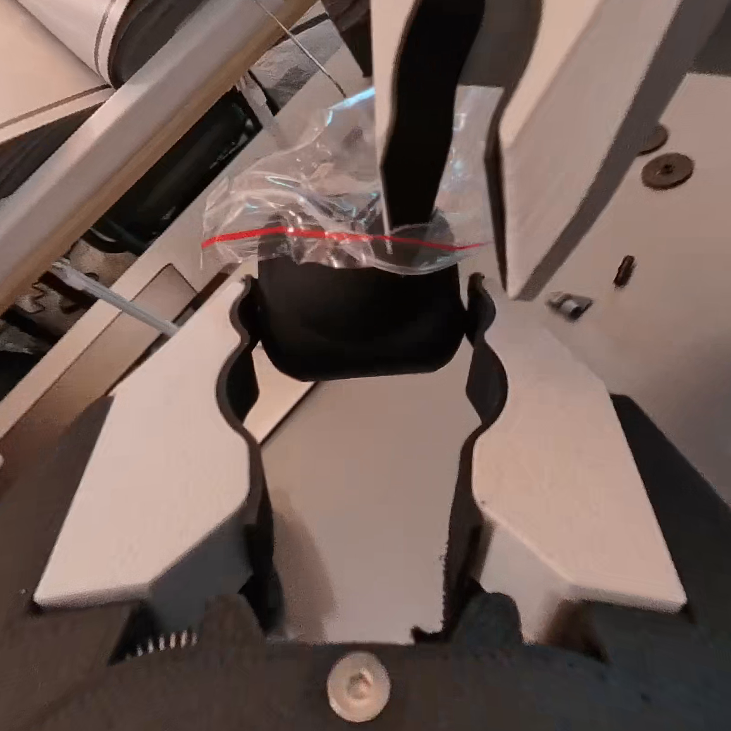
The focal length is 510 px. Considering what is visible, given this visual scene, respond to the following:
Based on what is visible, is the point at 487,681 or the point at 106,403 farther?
the point at 106,403

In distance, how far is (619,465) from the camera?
3.09 inches

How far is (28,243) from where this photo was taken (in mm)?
229

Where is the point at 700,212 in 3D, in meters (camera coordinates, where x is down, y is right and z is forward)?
(-0.077, 0.165, 0.248)

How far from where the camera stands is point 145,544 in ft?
0.223

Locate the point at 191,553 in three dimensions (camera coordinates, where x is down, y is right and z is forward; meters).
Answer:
(0.024, -0.022, 0.067)

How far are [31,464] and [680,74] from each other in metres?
0.533

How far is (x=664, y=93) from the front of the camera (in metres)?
0.068

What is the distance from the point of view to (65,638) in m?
0.059

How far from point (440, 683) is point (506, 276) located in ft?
0.191

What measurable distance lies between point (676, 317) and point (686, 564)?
198 millimetres

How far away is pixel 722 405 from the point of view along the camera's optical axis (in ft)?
0.672

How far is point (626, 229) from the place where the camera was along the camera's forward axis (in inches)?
10.41

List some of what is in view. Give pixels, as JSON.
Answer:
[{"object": "clear plastic bag", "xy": [315, 185]}]

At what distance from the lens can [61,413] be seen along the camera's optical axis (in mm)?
477

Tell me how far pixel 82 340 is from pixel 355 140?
507 mm
